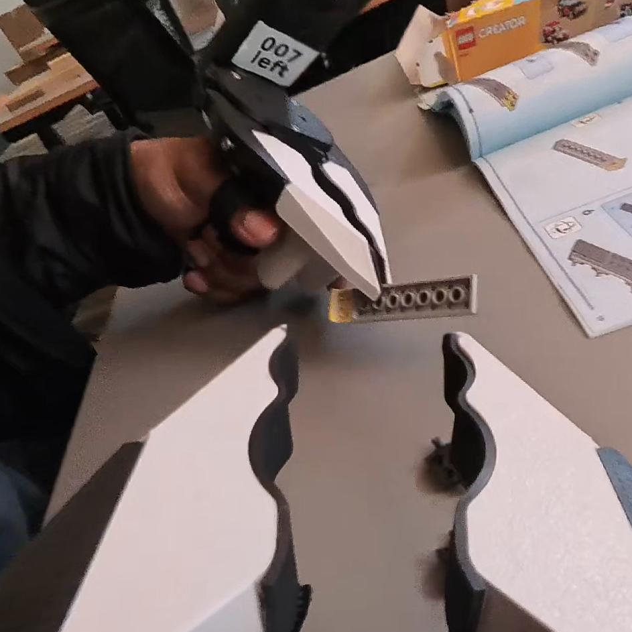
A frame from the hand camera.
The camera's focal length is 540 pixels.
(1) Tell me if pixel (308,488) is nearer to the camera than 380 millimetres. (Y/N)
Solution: Y
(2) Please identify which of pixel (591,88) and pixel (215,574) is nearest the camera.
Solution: pixel (215,574)
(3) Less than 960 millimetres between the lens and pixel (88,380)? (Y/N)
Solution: Y
